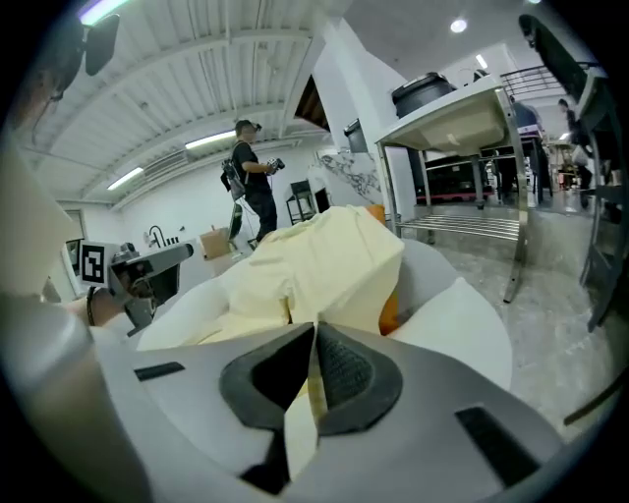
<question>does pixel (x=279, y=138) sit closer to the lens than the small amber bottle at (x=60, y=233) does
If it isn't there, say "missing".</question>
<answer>missing</answer>
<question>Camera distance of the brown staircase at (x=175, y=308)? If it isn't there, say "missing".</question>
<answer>missing</answer>
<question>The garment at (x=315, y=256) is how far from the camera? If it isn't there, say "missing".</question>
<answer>About 35.6 centimeters</answer>
